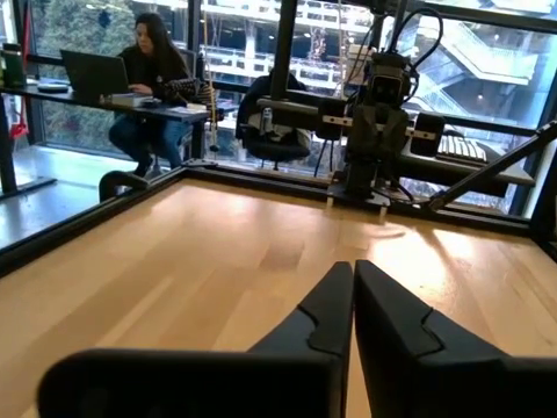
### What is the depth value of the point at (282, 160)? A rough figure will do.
9 feet

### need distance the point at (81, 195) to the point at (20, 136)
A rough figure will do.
4 feet

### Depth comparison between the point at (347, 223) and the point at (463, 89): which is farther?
The point at (463, 89)

